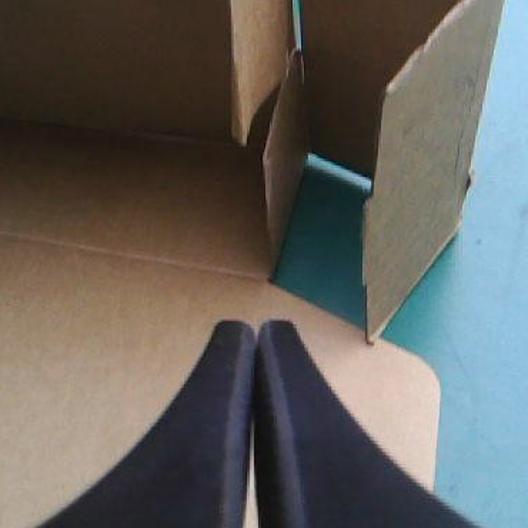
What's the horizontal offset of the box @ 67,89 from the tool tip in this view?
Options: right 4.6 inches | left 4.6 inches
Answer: left 4.6 inches
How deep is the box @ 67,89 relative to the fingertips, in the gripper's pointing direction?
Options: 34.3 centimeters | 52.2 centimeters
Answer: 34.3 centimeters
